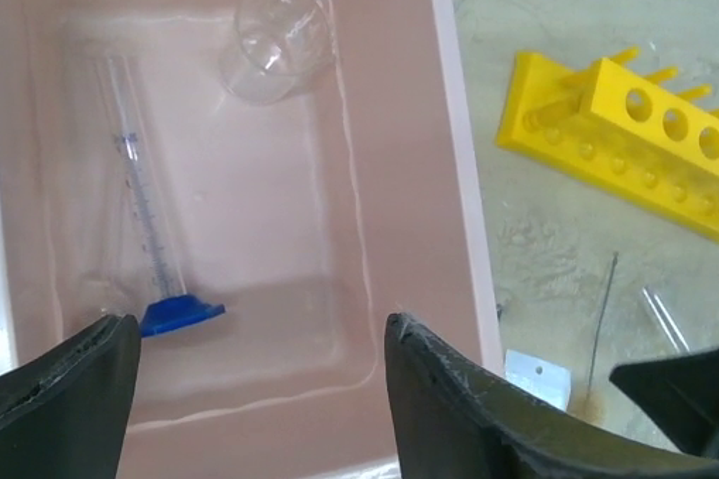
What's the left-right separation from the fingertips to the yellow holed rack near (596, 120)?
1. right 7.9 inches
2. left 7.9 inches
1. right 7.9 inches
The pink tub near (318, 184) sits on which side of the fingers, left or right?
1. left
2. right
2. right
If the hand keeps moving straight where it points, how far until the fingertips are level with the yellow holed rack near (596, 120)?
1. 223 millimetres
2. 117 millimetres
1. 223 millimetres
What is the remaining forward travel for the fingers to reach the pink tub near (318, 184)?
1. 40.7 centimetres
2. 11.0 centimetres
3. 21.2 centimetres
3. 21.2 centimetres
